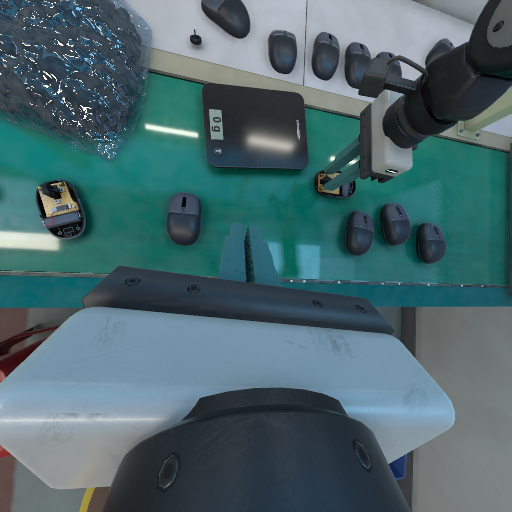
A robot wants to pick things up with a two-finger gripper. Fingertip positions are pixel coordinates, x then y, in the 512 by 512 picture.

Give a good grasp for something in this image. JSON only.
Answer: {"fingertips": [[264, 52], [299, 55]]}

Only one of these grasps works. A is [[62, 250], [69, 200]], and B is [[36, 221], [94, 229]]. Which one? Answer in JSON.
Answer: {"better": "B", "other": "finger_hits_object"}

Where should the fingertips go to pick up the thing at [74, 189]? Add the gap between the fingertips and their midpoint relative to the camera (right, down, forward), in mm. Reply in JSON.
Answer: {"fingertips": [[36, 221], [95, 216]], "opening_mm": 90, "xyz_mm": [-336, -66, 320]}

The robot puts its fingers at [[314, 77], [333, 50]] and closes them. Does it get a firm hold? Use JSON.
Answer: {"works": false, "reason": "finger_hits_object"}

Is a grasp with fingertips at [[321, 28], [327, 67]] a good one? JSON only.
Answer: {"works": false, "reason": "finger_hits_object"}

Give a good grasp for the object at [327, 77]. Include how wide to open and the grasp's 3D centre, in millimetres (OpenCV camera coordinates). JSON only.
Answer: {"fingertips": [[305, 56], [340, 63]], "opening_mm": 89, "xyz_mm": [158, -457, 420]}

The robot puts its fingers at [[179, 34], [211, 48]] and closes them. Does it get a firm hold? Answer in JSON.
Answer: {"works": true}

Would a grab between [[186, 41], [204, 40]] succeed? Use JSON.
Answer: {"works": true}

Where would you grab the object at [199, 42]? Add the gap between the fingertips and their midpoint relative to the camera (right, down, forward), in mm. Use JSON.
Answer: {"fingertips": [[184, 40], [207, 42]], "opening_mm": 45, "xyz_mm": [-122, -437, 367]}

